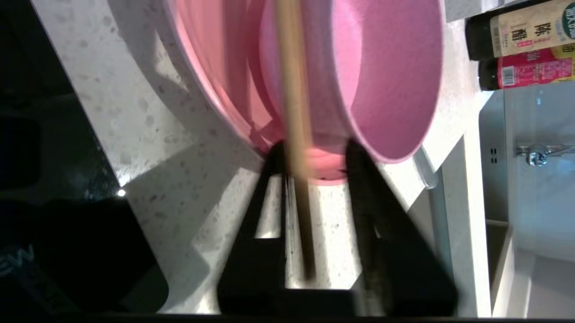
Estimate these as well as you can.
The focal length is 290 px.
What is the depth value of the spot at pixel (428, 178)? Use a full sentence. The spot at pixel (428, 178) has a depth from the camera of 321 millimetres.
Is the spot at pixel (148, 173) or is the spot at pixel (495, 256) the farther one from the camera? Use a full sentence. Of the spot at pixel (148, 173) and the spot at pixel (495, 256), the one farther from the camera is the spot at pixel (495, 256).
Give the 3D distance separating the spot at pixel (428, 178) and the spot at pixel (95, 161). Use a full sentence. The actual distance between the spot at pixel (428, 178) and the spot at pixel (95, 161) is close to 316 millimetres.
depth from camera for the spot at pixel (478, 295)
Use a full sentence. The distance from the camera to the spot at pixel (478, 295) is 583 millimetres.
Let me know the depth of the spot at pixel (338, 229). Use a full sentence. The spot at pixel (338, 229) appears at a camera distance of 204 millimetres.
